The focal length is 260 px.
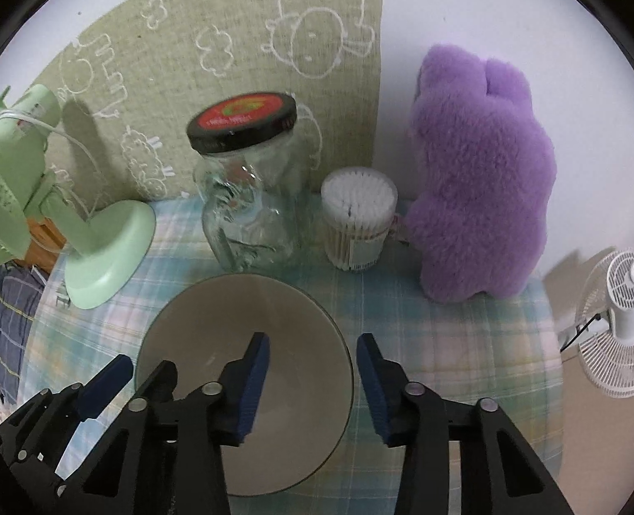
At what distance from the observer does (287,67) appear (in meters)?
0.18

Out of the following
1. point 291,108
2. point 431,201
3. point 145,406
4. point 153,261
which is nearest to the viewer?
point 145,406

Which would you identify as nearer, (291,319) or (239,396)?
(239,396)

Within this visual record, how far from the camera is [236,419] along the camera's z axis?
0.06 m

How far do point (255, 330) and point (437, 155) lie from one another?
17.4 centimetres

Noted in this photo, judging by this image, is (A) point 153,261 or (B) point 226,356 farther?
(A) point 153,261

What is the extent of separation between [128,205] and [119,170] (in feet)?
0.19

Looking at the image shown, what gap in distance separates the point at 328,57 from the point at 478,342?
28.1 centimetres

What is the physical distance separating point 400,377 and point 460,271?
0.13m

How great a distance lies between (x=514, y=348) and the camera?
0.17 m

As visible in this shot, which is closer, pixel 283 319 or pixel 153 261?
pixel 283 319

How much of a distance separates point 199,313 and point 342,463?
0.478 ft

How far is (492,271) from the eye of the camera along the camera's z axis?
0.17 meters

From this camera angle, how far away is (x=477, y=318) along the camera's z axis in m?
0.20

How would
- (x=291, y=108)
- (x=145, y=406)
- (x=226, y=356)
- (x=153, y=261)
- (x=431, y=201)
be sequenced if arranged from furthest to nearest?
1. (x=153, y=261)
2. (x=431, y=201)
3. (x=226, y=356)
4. (x=291, y=108)
5. (x=145, y=406)

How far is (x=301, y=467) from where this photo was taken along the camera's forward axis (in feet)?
0.30

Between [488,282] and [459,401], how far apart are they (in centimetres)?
9.9

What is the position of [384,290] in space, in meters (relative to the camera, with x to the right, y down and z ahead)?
(0.060, 0.028, 0.219)

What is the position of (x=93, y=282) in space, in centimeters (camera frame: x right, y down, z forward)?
(-26.7, 2.4, 21.6)

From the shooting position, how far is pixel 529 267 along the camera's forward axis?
0.16 meters

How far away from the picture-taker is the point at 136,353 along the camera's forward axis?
0.617ft

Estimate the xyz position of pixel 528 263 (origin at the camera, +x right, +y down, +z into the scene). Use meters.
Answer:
(0.175, 0.001, 0.157)

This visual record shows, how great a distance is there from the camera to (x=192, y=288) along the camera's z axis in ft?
0.47
